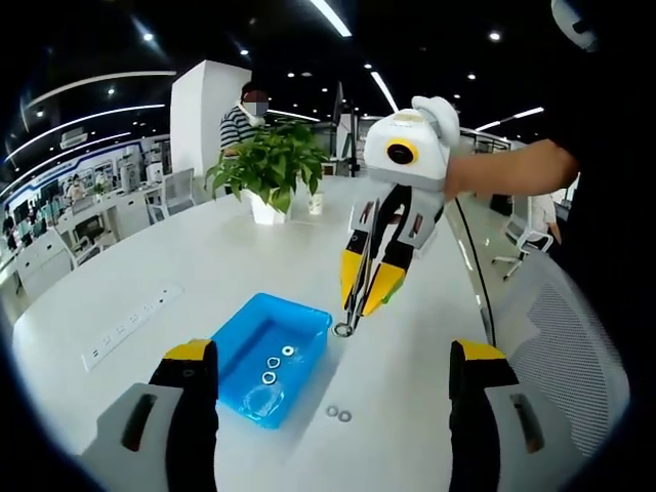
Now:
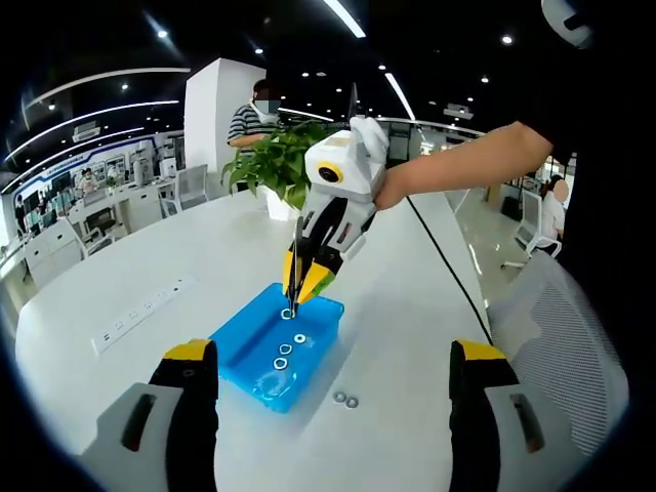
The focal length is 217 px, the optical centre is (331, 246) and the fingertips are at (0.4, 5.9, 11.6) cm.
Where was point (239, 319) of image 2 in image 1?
[224, 333]
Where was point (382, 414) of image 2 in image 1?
[377, 428]
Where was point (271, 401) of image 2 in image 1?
[259, 420]
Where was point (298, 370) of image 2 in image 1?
[287, 385]
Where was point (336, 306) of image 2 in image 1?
[323, 317]
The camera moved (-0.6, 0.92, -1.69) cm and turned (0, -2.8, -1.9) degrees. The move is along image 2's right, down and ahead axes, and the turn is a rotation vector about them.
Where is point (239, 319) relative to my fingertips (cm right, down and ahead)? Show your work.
In image 1: (224, 333)
Lens distortion: too large to triangulate
Depth ≈ 26.0 cm
Right of the camera ≈ -12.4 cm
Down from the camera ≈ 9.7 cm
Offset = (right, down, depth) - fingertips = (-12.4, 9.7, 26.0) - (0.4, 5.9, 11.6) = (-12.8, 3.8, 14.4) cm
If I closed now, would that point be between the fingertips? no
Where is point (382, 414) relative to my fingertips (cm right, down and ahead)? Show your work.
In image 1: (377, 428)
Lens distortion: too large to triangulate
Depth ≈ 18.5 cm
Right of the camera ≈ 5.7 cm
Down from the camera ≈ 18.9 cm
Offset = (right, down, depth) - fingertips = (5.7, 18.9, 18.5) - (0.4, 5.9, 11.6) = (5.3, 13.0, 6.9) cm
If I closed now, would that point be between the fingertips? no
